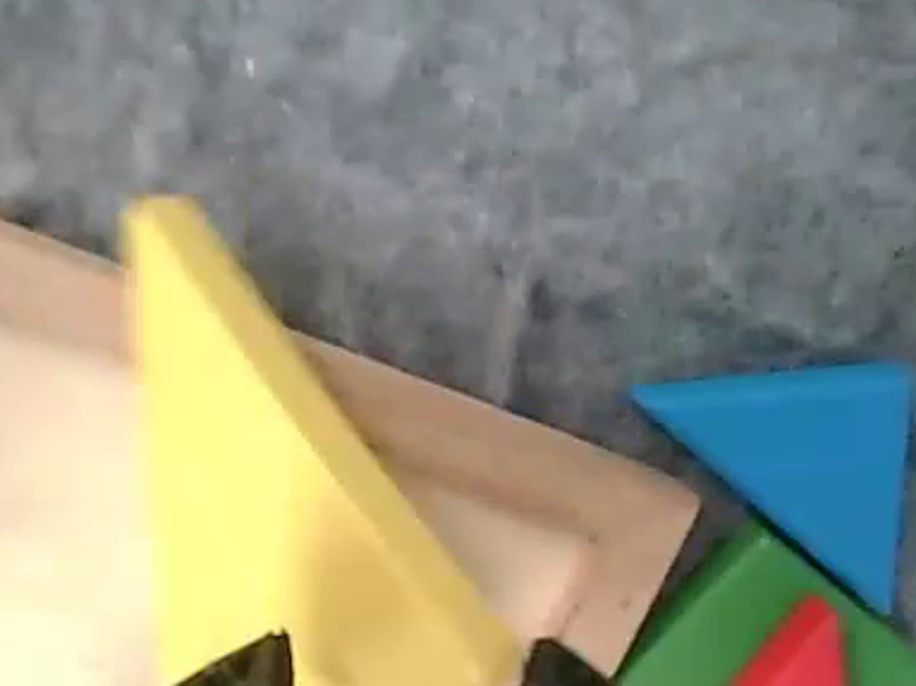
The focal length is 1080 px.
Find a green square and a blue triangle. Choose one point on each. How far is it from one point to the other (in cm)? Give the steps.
Green square: at (697, 644), depth ≈ 15.3 cm
Blue triangle: at (807, 441), depth ≈ 14.2 cm
Gap in the image plane ≈ 3.0 cm
Depth gap = 15.3 − 14.2 = 1.1 cm
Straight-line distance = √(gap in the image plane² + depth gap²) = √(3.0² + 1.1²) = 3.2 cm
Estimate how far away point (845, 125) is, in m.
0.138
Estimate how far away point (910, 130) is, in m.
0.138
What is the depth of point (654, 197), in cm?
14.2
